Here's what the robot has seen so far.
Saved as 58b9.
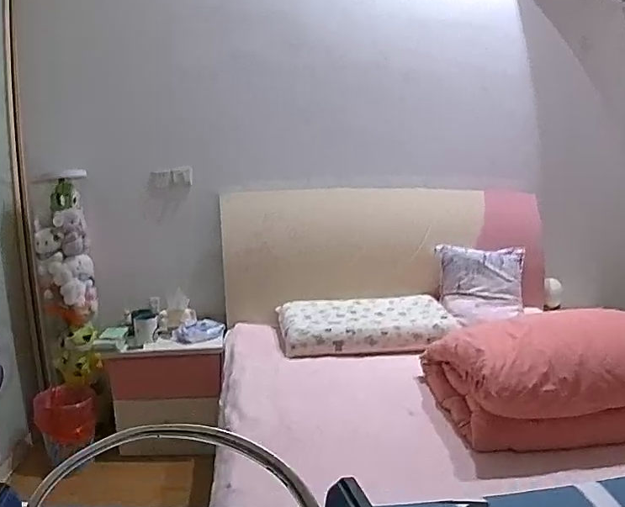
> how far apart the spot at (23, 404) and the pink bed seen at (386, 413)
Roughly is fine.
5 ft
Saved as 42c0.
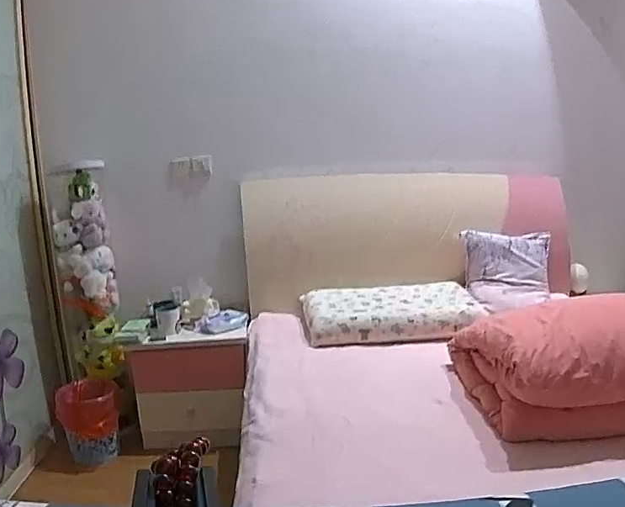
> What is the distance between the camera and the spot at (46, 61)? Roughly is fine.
7 ft
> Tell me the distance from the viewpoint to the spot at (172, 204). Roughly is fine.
7 ft
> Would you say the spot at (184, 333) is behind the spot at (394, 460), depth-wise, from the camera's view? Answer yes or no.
yes
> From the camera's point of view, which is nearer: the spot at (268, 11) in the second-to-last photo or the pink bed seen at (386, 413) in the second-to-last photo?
the pink bed seen at (386, 413) in the second-to-last photo
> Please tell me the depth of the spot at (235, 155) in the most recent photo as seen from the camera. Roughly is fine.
7 ft
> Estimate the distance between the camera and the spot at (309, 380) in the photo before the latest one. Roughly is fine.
5 ft
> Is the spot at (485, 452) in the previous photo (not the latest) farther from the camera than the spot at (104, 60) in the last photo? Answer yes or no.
no
